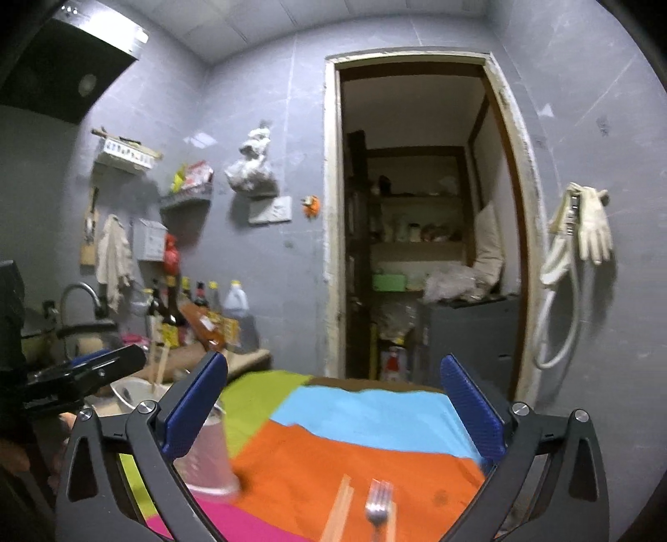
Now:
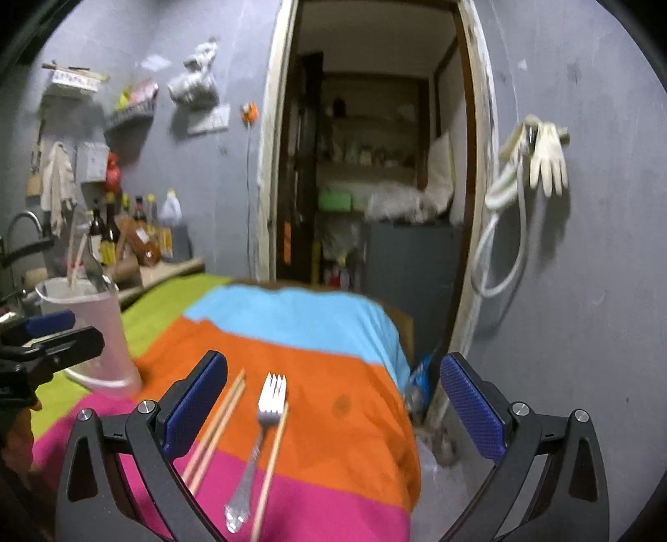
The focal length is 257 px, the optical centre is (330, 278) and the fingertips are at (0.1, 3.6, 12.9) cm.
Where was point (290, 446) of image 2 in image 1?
[403, 539]
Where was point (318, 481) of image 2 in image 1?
out of view
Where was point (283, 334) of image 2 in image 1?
[376, 438]
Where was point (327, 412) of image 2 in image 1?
[429, 506]
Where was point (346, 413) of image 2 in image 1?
[446, 505]
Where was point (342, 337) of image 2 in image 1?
[431, 436]
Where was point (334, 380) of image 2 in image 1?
[430, 478]
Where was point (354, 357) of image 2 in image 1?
[445, 454]
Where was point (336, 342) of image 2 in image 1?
[426, 442]
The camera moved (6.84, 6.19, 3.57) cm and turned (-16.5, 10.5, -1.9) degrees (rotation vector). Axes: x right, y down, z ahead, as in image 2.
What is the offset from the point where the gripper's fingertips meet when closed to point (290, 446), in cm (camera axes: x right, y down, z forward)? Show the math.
Same point in image 1: (403, 539)
Lens distortion: too large to triangulate
Depth ≈ 19.8 cm
Right of the camera ≈ -3.7 cm
Down from the camera ≈ 15.4 cm
Offset = (right, down, depth) - fingertips = (-3.7, 15.4, 19.8) - (0.1, 3.6, 12.9) = (-3.8, 11.8, 6.9) cm
Between the fingers? no
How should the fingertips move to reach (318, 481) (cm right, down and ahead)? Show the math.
Same point in image 1: out of view, so can't triangulate
Depth ≈ 16.0 cm
Right of the camera ≈ -1.0 cm
Down from the camera ≈ 16.5 cm
Offset = (right, down, depth) - fingertips = (-1.0, 16.5, 16.0) - (0.1, 3.6, 12.9) = (-1.1, 12.9, 3.1) cm
Between the fingers? no
